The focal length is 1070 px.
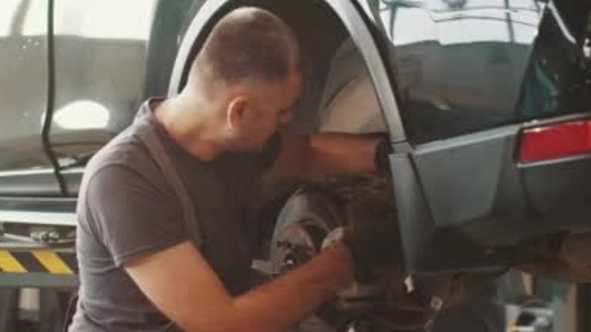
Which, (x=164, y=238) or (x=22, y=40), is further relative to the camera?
(x=22, y=40)

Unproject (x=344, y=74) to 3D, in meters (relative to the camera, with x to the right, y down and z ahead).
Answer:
(0.09, -0.16, 1.87)

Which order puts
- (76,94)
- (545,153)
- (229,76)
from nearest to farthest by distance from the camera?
(545,153) → (229,76) → (76,94)

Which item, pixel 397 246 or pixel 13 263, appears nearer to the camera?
pixel 397 246

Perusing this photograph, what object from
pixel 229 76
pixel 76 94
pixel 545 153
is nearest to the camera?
pixel 545 153

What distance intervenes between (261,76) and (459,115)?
1.26 ft

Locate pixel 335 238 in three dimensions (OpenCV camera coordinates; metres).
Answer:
(0.07, 0.12, 1.74)

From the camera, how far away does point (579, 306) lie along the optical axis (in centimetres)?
286

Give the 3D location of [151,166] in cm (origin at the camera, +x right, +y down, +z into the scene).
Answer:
(-24, 0, 177)

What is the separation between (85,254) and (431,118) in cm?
73

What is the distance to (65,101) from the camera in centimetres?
234

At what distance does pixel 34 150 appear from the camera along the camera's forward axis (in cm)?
248

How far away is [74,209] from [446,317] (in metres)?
1.21

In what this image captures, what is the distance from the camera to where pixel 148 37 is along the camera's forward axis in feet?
6.80

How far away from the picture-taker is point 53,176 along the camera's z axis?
2.43m

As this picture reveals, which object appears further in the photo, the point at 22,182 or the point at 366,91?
the point at 22,182

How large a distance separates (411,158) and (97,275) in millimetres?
663

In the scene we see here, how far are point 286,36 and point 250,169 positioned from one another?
12.9 inches

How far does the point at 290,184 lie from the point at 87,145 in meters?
0.57

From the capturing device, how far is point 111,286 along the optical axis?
1.86 metres

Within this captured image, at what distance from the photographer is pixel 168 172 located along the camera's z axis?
1774 millimetres

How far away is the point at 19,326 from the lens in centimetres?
371

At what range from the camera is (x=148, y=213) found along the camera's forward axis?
1.72 meters
